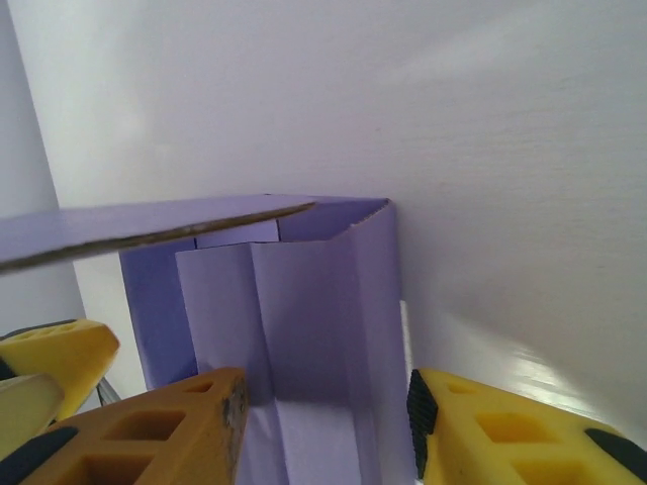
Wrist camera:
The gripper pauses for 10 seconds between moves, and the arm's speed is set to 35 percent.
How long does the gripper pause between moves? It pauses for 10 seconds.
Which is at less depth: the spot at pixel column 125, row 47 or the spot near column 304, row 304? the spot near column 304, row 304
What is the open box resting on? A pale, smooth surface
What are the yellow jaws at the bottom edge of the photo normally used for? Gripping and holding objects
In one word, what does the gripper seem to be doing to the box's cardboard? Folding
